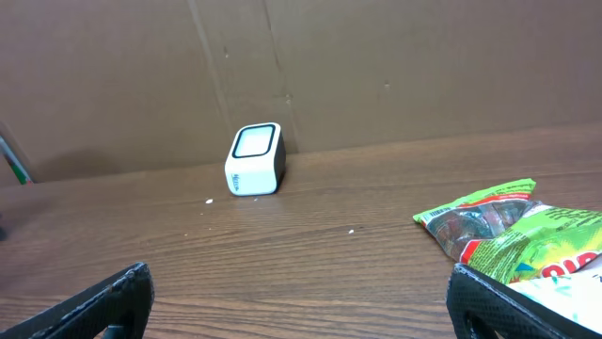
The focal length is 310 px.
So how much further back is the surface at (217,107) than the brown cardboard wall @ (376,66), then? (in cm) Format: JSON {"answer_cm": 10}
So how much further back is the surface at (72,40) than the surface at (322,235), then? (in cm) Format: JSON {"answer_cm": 25}
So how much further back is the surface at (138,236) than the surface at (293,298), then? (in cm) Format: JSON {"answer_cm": 17}
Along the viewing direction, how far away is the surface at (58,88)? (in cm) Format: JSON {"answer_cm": 71}
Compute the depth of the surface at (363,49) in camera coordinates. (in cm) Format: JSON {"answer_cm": 54}
